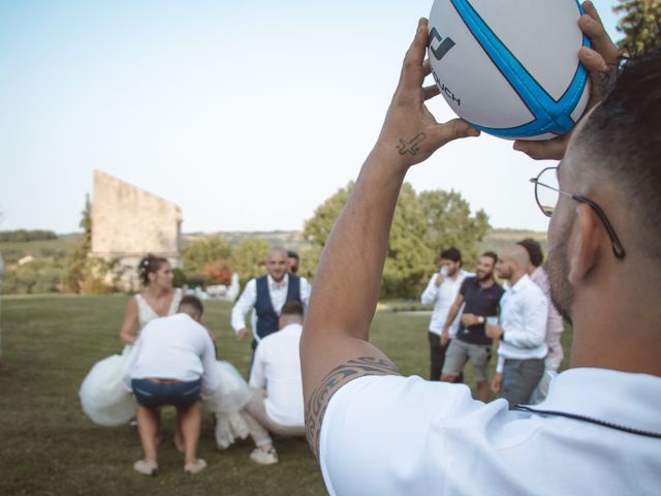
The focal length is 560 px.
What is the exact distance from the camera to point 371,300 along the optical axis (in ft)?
3.39

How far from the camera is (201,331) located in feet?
18.1

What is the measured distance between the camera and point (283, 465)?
18.5 feet

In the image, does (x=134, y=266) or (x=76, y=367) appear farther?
(x=134, y=266)

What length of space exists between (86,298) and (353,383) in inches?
1050

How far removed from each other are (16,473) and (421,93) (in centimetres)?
559

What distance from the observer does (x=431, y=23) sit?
4.27ft

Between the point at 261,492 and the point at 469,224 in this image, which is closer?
the point at 261,492

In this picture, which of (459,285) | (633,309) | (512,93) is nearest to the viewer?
(633,309)

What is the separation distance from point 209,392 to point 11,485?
1873 millimetres

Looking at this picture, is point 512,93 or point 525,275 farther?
point 525,275

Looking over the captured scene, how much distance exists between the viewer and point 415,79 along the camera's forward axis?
1.11 metres

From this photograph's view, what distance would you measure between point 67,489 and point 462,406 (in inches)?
203

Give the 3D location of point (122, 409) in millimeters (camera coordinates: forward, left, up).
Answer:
(5980, 2223, -1726)

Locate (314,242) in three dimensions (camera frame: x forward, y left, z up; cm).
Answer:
(5312, 152, 54)

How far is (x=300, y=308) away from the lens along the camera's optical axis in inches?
241

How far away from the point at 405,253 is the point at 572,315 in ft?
156

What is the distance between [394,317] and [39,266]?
2804 centimetres

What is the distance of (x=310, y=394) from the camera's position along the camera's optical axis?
2.95 feet

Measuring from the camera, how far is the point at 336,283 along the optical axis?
1.00 metres

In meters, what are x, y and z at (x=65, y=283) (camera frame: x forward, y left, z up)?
(35.03, 16.57, -2.23)

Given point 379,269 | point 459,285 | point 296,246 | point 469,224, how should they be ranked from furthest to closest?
1. point 296,246
2. point 469,224
3. point 459,285
4. point 379,269

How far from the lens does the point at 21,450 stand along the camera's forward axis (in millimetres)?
5777
